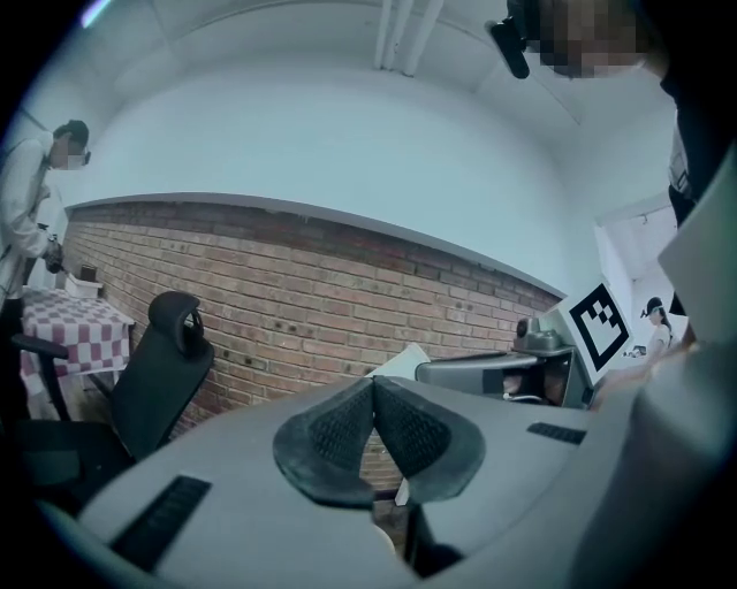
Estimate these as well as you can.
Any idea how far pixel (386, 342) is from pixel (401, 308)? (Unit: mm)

157

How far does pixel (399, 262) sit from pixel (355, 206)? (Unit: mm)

303

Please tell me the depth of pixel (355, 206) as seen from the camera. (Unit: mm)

596

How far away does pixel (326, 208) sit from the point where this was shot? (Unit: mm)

582

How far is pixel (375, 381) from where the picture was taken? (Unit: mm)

103

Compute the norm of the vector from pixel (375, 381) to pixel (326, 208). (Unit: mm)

622

